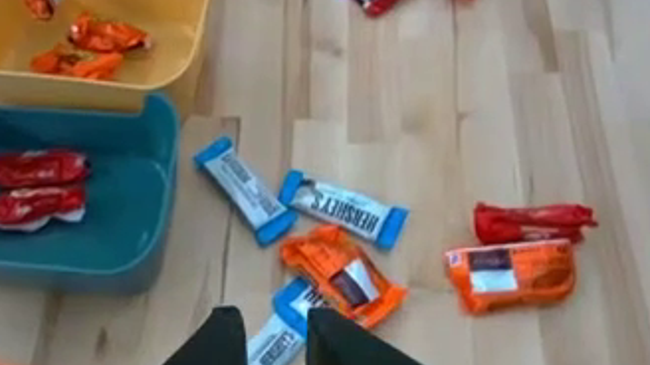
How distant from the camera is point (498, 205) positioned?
516 millimetres

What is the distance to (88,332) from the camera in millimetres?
436

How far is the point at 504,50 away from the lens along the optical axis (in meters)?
0.595

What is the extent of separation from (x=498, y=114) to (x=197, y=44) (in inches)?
9.99

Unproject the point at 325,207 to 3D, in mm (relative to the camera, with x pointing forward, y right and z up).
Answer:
(492, -1, -19)

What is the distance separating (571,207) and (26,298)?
0.404 m

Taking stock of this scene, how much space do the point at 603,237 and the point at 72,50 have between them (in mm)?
452

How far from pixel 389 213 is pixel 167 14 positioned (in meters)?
0.264

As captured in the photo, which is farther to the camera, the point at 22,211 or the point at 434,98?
the point at 434,98

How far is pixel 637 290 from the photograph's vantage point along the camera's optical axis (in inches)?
19.26

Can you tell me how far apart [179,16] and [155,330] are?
281 mm

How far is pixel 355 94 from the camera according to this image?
0.561 metres

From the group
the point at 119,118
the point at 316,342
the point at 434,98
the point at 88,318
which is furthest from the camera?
the point at 434,98

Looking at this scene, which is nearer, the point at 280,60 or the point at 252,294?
the point at 252,294

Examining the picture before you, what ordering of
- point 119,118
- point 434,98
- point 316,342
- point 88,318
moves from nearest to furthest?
point 316,342, point 88,318, point 119,118, point 434,98

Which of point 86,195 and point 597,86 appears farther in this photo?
point 597,86

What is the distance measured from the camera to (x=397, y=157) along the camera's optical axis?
20.94 inches

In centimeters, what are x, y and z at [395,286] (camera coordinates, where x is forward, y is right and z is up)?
(47.0, 4.8, -7.5)

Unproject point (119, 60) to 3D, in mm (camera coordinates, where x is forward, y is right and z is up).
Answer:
(532, -175, 104)

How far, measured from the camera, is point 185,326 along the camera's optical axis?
1.460 ft

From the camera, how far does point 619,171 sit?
1.771 feet

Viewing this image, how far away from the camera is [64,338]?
0.432 meters

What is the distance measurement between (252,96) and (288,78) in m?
0.036
